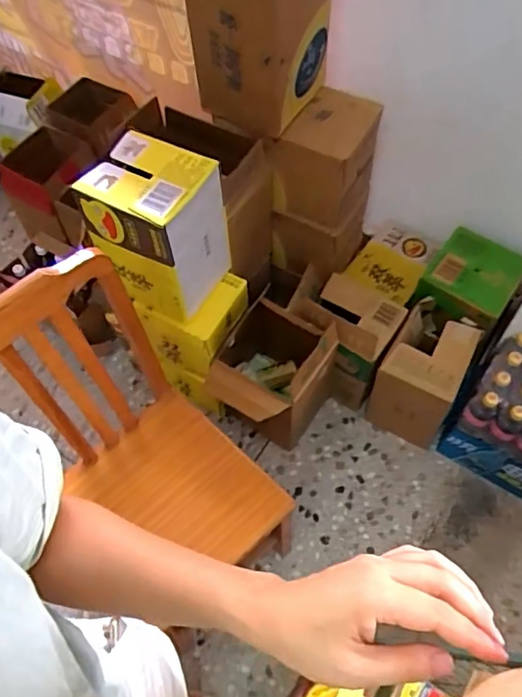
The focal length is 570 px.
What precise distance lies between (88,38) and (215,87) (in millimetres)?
598

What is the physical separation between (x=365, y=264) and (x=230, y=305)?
1.632 ft

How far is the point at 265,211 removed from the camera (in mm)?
1316

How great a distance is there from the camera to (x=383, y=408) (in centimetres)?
146.0

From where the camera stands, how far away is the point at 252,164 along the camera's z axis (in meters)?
1.252

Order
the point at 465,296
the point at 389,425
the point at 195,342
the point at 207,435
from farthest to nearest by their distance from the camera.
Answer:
the point at 389,425
the point at 465,296
the point at 195,342
the point at 207,435

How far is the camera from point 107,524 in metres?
0.437

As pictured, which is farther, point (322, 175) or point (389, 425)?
point (389, 425)

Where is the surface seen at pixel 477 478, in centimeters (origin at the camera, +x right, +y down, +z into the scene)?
(56.6, 33.9, 147.9)

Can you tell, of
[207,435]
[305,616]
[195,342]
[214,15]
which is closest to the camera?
[305,616]

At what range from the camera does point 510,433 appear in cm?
122.8

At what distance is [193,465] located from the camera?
3.634 feet

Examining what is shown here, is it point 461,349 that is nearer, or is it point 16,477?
point 16,477

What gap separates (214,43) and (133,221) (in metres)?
0.364

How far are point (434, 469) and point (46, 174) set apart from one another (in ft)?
4.112

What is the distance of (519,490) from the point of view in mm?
1416

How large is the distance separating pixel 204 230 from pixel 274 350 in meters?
0.531

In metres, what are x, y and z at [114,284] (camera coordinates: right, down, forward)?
(-0.236, -0.102, 0.911)

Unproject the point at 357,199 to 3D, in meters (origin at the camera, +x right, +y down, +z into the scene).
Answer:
(0.226, -0.350, 1.330)

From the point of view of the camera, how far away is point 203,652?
130.7cm

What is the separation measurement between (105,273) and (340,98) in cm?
67.9

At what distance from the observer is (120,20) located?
4.624 feet

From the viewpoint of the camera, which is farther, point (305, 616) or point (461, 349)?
point (461, 349)
